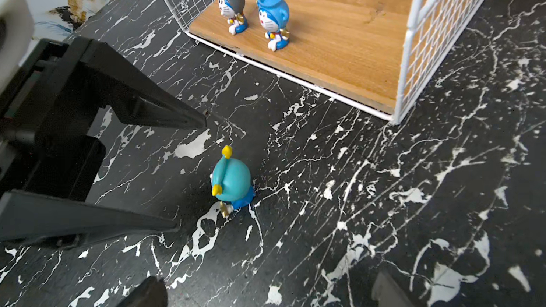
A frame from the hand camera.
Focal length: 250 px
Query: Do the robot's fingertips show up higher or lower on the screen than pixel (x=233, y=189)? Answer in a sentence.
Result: In the 2D image, the robot's fingertips appear lower than pixel (x=233, y=189).
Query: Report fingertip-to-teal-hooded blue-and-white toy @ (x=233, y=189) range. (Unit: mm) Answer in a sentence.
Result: Distance is 75 mm.
